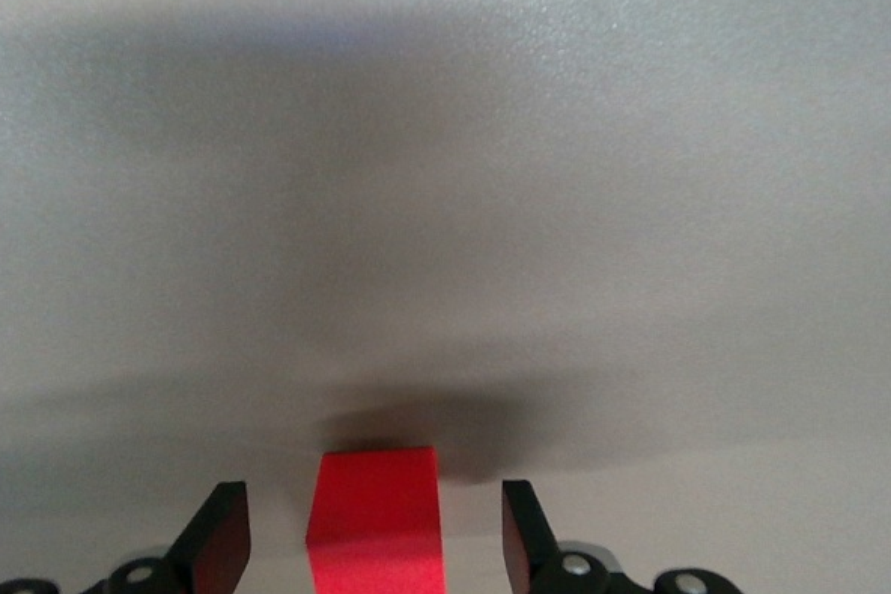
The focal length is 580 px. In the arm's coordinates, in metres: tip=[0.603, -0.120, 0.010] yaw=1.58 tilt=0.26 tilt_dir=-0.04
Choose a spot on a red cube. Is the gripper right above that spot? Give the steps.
Red cube: pixel (375, 558)
Going straight down, the gripper lands at: (374, 502)
Error right in the image ≈ 0.001 m
Error up in the image ≈ -0.004 m
Image right, in the arm's axes = (cos(yaw), sin(yaw)) = (cos(1.58), sin(1.58)) = (-0.009, 1.000)
Image up, in the arm's axes = (-sin(yaw), cos(yaw)) = (-1.000, -0.009)
Move = error right × image right + error up × image up = 0.001 × (-0.009, 1.000) + (-0.004) × (-1.000, -0.009) = (0.004, 0.001) m
Goal = tip + move = (0.603, -0.120) + (0.004, 0.001) = (0.607, -0.119) m
Length of the move = √(0.004² + 0.001²) = 0.004 m
Lined up (within 0.02 m)? 0.004 < 0.02, so yes
